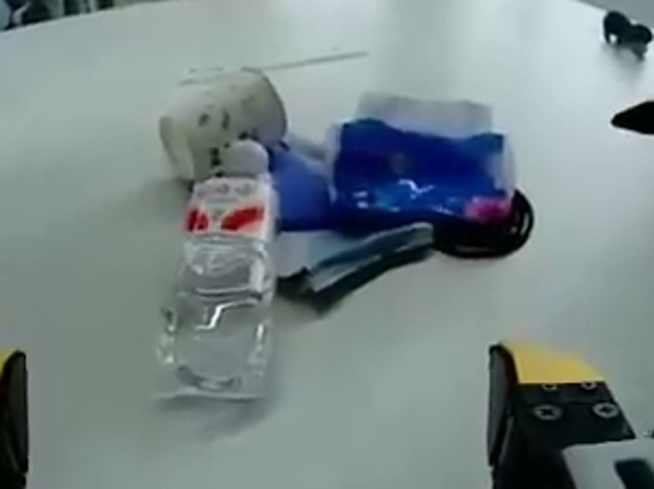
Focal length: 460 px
**Depth reading at the white tabletop located at (7, 169) (inches)? Leave out the unit. It may not be in the frame, in which case answer "can't see it".**
13.6

**How much distance lies between the spot at (531, 226) and the spot at (239, 5), point to point (inches)? Leave out the unit.**
33.5

**Depth to the spot at (141, 477), please. [inches] Leave out the unit.**
6.9

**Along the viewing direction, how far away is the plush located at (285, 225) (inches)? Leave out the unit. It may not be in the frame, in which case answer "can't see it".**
can't see it

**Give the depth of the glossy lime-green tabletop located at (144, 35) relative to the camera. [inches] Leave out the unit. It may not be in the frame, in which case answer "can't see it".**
can't see it

